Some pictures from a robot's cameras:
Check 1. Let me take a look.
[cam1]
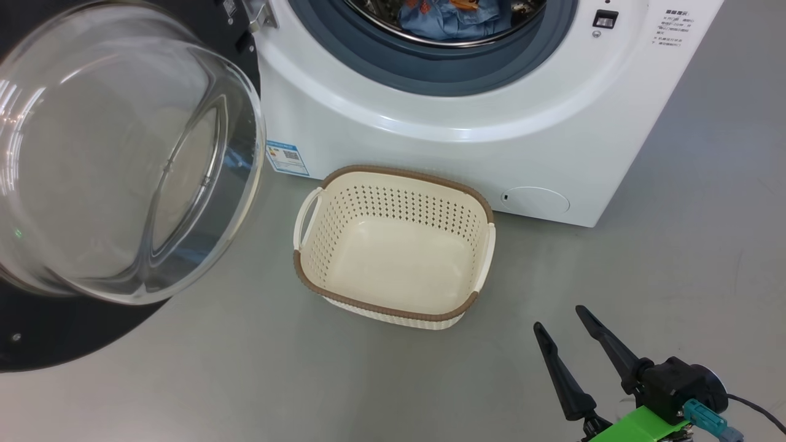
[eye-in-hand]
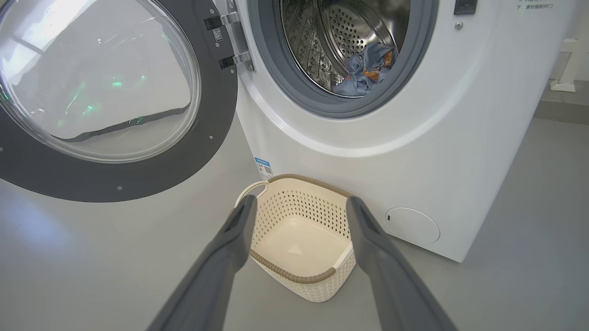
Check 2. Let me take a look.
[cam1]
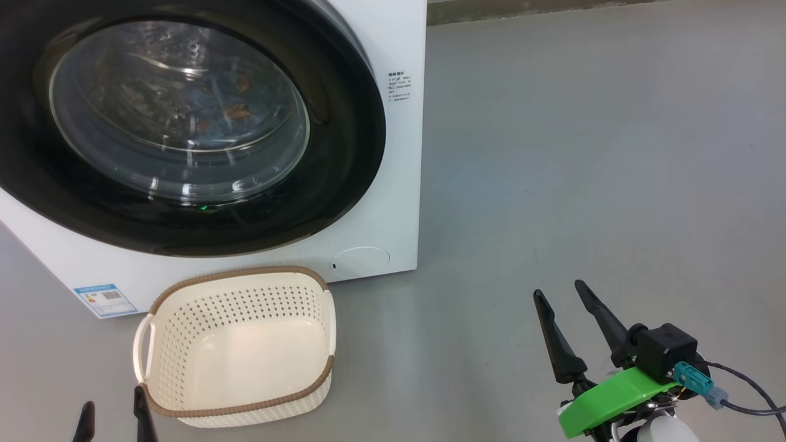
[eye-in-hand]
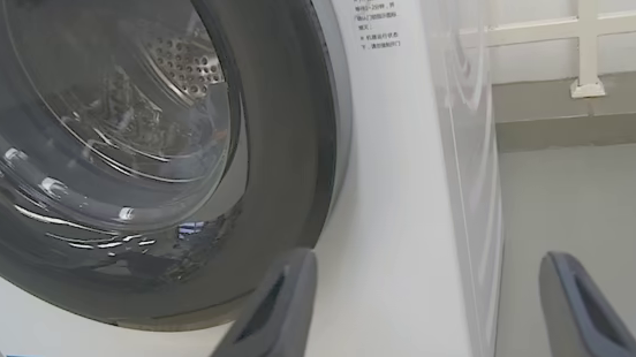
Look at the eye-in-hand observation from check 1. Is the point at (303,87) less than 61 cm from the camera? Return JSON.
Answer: {"answer": true}
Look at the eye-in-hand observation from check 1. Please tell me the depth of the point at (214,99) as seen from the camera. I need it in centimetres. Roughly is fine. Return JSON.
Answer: {"answer_cm": 47}
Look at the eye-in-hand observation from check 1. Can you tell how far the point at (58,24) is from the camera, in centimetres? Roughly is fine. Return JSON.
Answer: {"answer_cm": 29}
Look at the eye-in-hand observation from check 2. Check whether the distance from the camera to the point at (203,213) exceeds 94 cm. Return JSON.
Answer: {"answer": false}
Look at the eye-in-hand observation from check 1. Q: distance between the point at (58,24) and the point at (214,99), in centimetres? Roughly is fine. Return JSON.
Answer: {"answer_cm": 25}
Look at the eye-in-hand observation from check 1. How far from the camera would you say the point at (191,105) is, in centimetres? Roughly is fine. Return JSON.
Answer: {"answer_cm": 44}
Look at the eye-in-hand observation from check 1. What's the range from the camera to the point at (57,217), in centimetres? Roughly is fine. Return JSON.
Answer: {"answer_cm": 87}
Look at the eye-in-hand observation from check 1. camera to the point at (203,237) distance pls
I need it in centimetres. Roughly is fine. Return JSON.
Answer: {"answer_cm": 64}
